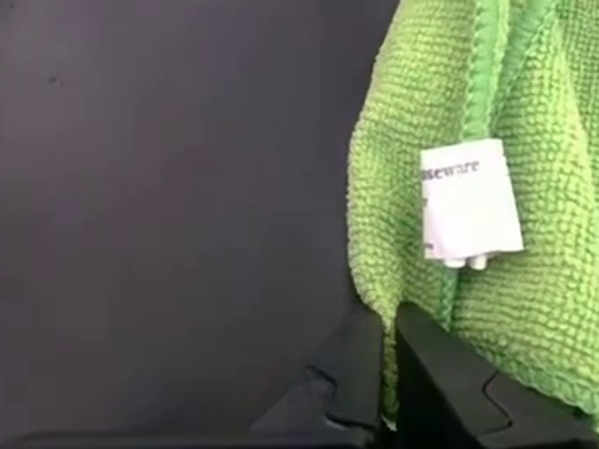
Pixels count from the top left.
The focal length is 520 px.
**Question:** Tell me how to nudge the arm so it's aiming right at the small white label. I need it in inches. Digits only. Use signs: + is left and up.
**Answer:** -0.6, 1.0

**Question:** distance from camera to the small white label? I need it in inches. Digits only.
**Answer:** 4.0

